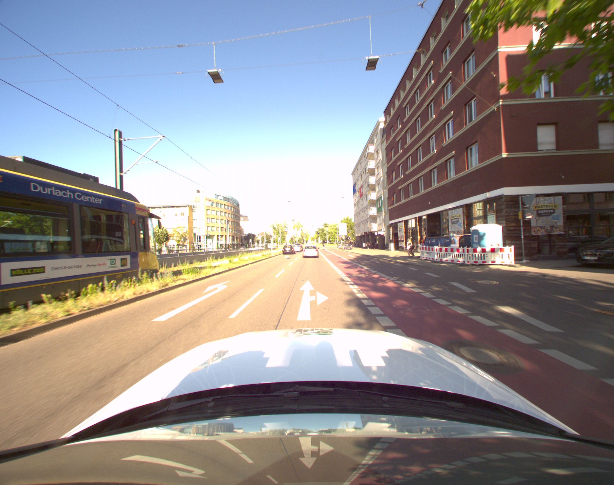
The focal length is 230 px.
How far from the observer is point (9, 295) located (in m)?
4.49

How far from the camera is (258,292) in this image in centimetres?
707

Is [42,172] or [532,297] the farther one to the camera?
[532,297]

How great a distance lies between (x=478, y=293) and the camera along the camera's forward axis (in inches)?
256

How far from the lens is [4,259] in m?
4.41

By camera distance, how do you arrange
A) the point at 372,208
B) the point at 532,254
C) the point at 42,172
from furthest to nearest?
the point at 372,208, the point at 532,254, the point at 42,172

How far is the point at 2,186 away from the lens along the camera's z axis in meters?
4.46

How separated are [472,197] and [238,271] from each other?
54.2 ft

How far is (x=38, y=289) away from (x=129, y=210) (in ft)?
11.2

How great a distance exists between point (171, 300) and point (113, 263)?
234cm

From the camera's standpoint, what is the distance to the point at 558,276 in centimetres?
866

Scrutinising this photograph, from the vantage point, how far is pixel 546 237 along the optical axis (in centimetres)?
1391

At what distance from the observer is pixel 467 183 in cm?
1679

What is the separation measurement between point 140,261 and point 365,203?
46.8 metres

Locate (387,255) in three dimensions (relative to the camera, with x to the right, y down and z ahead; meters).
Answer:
(8.27, 1.51, 24.98)

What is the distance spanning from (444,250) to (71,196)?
17352 mm

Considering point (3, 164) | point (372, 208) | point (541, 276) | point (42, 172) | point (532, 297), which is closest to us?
point (3, 164)

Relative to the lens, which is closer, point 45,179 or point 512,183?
point 45,179

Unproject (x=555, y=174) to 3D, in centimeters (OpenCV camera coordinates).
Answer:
(1428, -383, 1345)

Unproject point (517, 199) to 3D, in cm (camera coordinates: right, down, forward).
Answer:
(1205, -238, 1339)

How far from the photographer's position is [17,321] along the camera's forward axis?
3.95 m

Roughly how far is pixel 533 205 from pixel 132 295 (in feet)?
64.0
